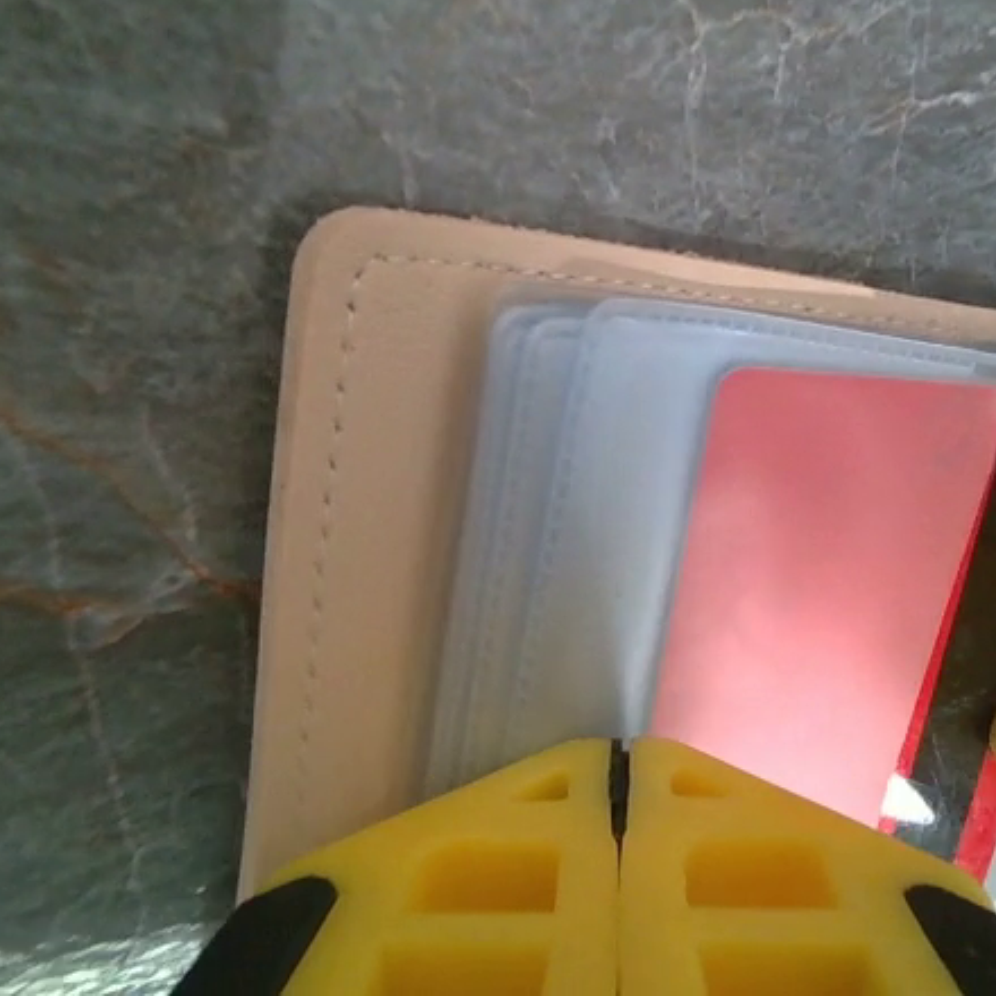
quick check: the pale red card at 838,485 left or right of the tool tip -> right
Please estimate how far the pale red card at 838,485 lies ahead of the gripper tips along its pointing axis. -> roughly 0.016 metres
